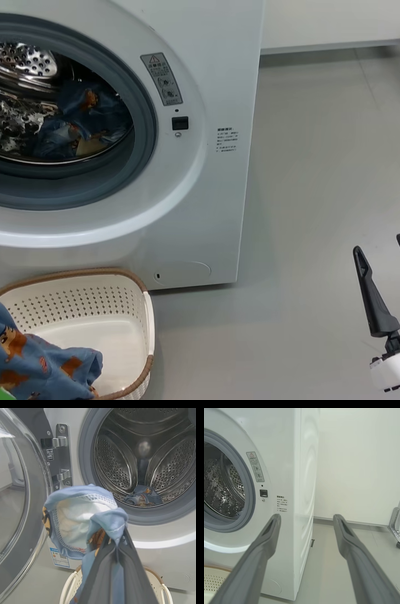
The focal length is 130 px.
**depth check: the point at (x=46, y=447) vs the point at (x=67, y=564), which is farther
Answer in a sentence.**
The more distant is the point at (x=67, y=564).

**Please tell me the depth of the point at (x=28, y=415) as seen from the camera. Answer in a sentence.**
It's roughly 9.3 inches from the lens.

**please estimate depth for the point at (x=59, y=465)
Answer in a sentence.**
It's about 13.0 inches away.

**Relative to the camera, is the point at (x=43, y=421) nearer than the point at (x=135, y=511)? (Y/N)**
Y

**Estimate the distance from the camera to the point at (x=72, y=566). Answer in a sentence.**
That's 19.6 inches.

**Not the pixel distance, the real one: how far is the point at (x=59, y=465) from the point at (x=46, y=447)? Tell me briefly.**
Approximately 2.0 inches.

